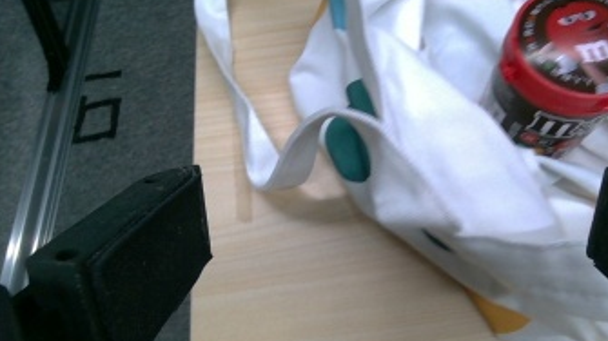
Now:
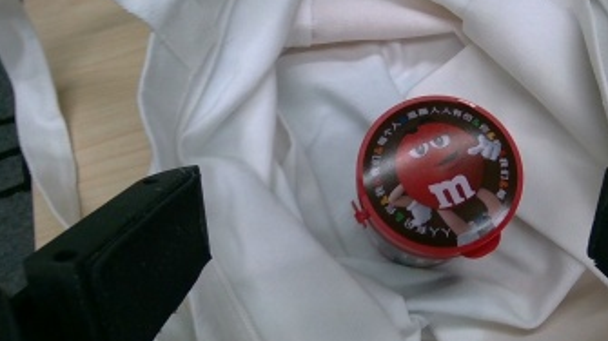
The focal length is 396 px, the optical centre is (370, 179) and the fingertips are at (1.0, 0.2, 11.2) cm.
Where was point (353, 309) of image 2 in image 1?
[495, 143]
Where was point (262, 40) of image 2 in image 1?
out of view
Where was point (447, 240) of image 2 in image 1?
[587, 88]
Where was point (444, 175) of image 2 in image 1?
[589, 39]
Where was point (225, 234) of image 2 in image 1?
[387, 80]
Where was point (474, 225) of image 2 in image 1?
out of view
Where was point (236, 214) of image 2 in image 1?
[397, 66]
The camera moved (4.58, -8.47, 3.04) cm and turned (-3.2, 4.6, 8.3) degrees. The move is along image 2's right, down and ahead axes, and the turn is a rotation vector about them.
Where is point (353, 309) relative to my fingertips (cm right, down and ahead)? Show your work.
In image 1: (495, 143)
Lens distortion: small
With the camera's turn undone = (495, 143) rotated by (3.2, -4.6, -8.3) degrees = (454, 106)
Shift in y = 106 - 309 = -203 px
Pixels from centre = 106 - 179 = -73 px
Depth = (focal length * move down - pixels from centre * move ahead) / shift = (396 * (-8.47) - (-73) * 3.04) / (-203) = (-3354.12 - (-221.92)) / (-203) = -3132.2 / (-203) = 15.4 cm
Right of the camera = (x - centre x) * depth / focal length = (353 - 370) * 15.4 / 396 = -0.7 cm
Down from the camera = (y - centre y) * depth / focal length = (309 - 179) * 15.4 / 396 = 5.1 cm
From the fingertips = (right, down, depth) - fingertips = (-0.7, 5.1, 15.4) - (1.0, 0.2, 11.2) = (-1.7, 4.9, 4.2) cm
Between the fingers? no
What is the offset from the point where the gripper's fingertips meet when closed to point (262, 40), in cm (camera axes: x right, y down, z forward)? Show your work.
In image 1: out of view, so can't triangulate
Estimated depth ≈ 19.9 cm
Right of the camera = (x - centre x) * depth / focal length = (262 - 370) * 19.9 / 396 = -5.4 cm
Down from the camera = (y - centre y) * depth / focal length = (40 - 179) * 19.9 / 396 = -7.0 cm
From the fingertips = (right, down, depth) - fingertips = (-5.4, -7.0, 19.9) - (1.0, 0.2, 11.2) = (-6.4, -7.2, 8.7) cm
Between the fingers? no
